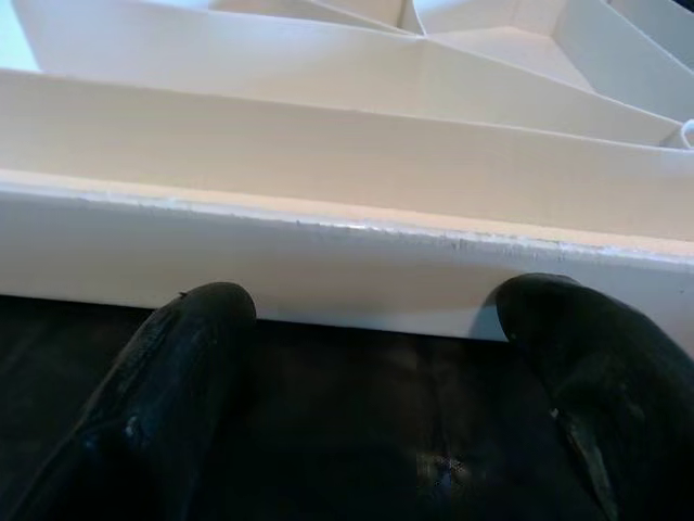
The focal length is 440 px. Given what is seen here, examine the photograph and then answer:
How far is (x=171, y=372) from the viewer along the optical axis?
6.3 centimetres

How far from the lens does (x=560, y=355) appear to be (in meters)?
0.076

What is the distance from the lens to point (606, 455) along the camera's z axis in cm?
6.4

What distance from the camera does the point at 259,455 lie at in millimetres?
91

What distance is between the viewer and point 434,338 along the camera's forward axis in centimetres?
11.4

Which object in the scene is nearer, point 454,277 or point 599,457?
point 599,457

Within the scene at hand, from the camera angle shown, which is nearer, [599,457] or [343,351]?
[599,457]

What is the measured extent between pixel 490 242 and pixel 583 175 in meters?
0.034

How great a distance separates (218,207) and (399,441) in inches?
2.52

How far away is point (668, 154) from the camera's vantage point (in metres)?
0.100

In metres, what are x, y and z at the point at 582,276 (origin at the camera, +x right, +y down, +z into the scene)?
(0.051, 0.004, 0.093)

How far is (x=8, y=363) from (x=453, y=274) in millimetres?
104

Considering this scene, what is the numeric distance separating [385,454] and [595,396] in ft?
0.155

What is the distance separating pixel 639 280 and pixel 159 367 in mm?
94

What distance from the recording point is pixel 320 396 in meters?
0.101

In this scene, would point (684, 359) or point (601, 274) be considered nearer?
point (684, 359)

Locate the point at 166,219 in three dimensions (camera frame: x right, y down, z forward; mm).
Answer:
(-36, -7, 86)

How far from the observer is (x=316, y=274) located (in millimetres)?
95

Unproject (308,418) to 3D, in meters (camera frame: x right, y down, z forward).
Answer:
(-0.009, 0.036, 0.097)

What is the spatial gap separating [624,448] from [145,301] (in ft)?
0.321

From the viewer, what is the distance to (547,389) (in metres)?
0.079
